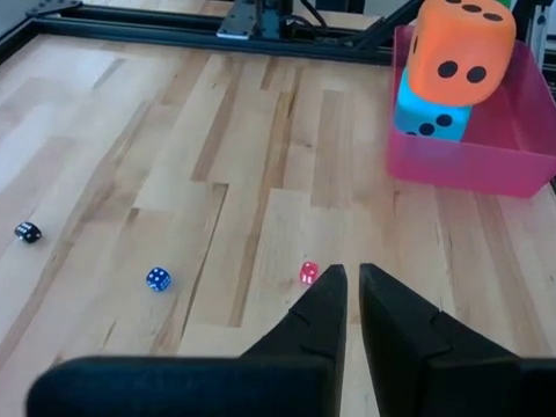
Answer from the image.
gap between jaw tips and the pink tray at (490,174)? No need to be exact.
33 cm
